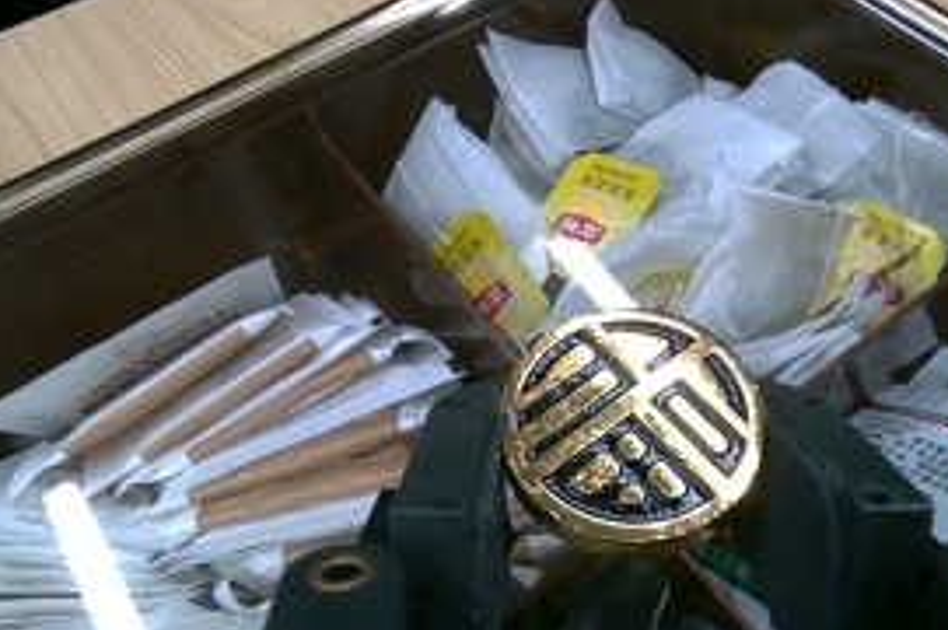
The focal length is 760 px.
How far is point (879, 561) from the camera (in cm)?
6.9
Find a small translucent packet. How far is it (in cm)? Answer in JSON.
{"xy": [645, 78], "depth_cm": 20.3}
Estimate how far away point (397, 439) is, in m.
0.15
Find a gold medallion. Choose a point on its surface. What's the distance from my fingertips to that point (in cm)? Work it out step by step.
Where the fingertips would meet: pixel (618, 429), depth ≈ 11.2 cm
Gold medallion: pixel (634, 432), depth ≈ 8.7 cm
Ahead = object depth − fingertip depth = 8.7 − 11.2 = -2.5 cm
Right of the fingertips ≈ 0.0 cm
Down from the fingertips ≈ -0.1 cm
Total distance = √(ahead² + right² + down²) = √((-2.5)² + 0.0² + (-0.1)²) = 2.5 cm
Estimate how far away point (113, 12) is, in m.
0.30
